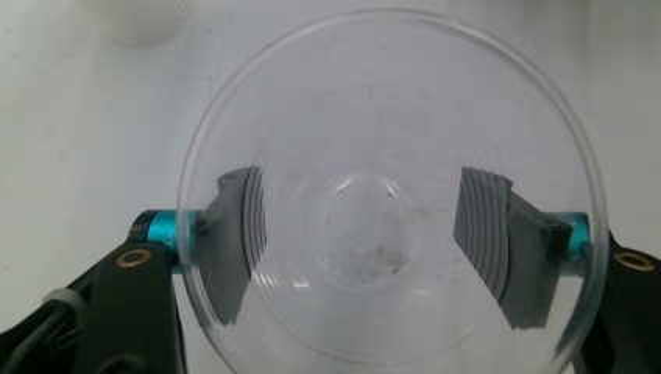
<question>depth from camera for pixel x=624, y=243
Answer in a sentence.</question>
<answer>I'd estimate 17.6 cm.</answer>
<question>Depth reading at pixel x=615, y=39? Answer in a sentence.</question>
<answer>Pixel x=615, y=39 sits about 21.1 cm away.</answer>
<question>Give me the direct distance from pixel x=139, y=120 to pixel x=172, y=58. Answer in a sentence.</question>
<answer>It's about 4.9 cm.</answer>
